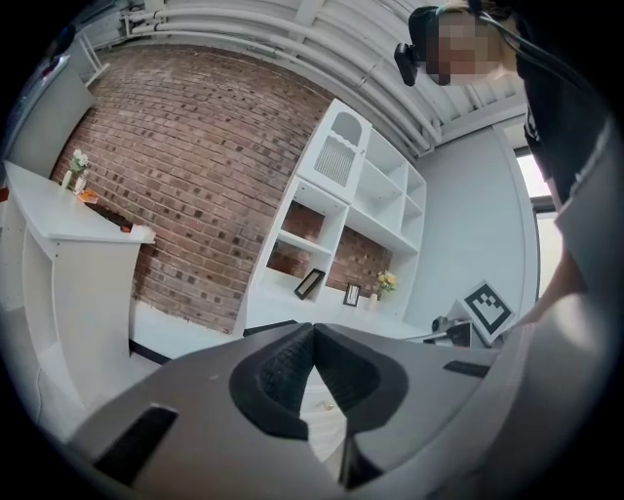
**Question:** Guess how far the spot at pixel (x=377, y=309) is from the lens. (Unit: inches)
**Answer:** 41 in.

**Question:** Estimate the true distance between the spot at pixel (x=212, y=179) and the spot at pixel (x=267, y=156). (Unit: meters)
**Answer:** 0.36 m.

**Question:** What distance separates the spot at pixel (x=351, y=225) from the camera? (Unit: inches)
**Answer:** 36 in.

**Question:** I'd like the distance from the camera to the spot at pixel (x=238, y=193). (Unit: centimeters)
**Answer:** 76 cm.

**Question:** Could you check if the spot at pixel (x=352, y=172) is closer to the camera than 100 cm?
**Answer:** Yes.

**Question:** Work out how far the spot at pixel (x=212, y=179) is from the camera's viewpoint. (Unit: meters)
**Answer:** 0.69 m.

